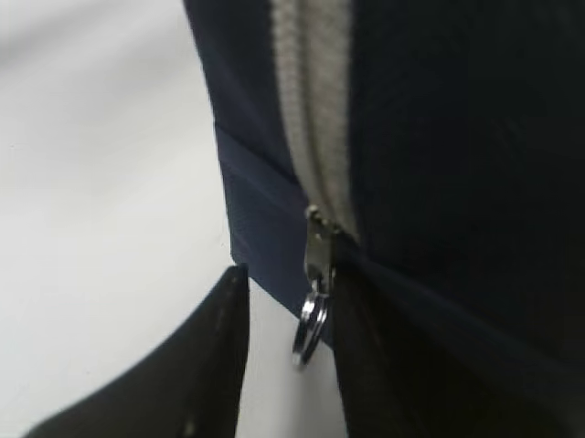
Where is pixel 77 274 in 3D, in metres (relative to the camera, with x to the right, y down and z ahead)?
(-0.102, 0.034, 0.212)

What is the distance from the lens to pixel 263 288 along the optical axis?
7.45 inches

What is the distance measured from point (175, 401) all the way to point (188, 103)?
0.837ft

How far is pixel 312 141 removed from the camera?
8.2cm

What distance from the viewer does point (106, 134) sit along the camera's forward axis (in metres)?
0.281

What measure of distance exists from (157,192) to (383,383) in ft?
0.648

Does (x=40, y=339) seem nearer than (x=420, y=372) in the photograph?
No

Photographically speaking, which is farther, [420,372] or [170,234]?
[170,234]

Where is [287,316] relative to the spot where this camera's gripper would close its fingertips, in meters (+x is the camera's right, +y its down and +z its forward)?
(-0.002, 0.021, 0.061)

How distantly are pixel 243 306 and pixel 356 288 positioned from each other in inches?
1.05

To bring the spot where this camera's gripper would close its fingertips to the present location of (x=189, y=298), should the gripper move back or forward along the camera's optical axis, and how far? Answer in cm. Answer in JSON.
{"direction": "forward", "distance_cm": 7.6}

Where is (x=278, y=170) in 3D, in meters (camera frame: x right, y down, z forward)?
(-0.004, -0.008, 0.114)

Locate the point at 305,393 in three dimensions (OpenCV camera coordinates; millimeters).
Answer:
(4, 69, 162)

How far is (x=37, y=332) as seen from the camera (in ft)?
0.635

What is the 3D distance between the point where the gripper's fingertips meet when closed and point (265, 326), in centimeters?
6.5

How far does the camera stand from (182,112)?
290 millimetres

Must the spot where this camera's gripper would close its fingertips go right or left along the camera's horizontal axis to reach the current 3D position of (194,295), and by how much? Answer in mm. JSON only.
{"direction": "left", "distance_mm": 43}

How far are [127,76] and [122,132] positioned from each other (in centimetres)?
6.7

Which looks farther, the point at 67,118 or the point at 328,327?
the point at 67,118

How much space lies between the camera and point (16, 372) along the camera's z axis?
7.19 inches

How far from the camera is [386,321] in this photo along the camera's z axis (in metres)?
0.088

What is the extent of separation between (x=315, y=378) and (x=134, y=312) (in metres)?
0.084

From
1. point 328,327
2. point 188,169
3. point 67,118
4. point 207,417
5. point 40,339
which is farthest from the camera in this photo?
point 67,118

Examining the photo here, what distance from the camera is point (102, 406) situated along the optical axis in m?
0.062

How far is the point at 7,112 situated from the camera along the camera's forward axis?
12.14 inches

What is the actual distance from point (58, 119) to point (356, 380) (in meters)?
0.280

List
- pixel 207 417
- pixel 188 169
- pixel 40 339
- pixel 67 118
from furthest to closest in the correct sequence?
pixel 67 118, pixel 188 169, pixel 40 339, pixel 207 417
